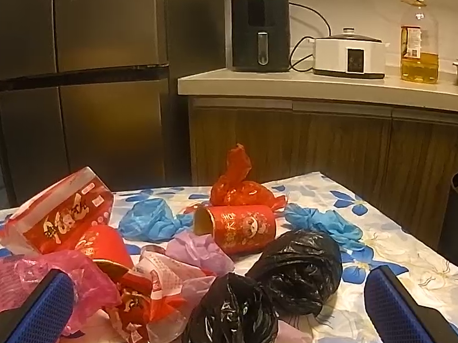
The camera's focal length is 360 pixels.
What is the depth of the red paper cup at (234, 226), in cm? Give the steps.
Real span ≈ 5.2 cm
Endpoints: (234, 207), (234, 254)
Span in the image = 254 − 207 = 47 px
Depth = focal length × real span ÷ span in the image = 360 × 5.2 ÷ 47 = 39.8 cm
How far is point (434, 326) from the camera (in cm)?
7.2
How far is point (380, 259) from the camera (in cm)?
39.9
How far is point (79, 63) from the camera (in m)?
0.972
